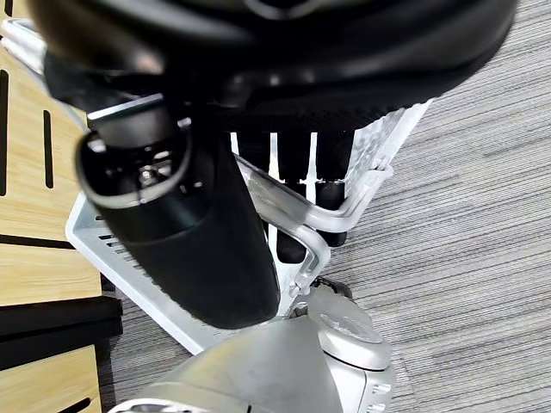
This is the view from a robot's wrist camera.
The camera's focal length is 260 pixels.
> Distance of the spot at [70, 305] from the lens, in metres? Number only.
0.517
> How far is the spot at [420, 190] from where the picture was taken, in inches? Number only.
22.8
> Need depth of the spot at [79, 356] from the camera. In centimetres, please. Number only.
52.3
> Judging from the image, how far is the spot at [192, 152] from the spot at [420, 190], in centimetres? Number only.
62.8
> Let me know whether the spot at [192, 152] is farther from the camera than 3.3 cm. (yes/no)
yes
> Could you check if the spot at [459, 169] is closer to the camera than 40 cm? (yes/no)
no
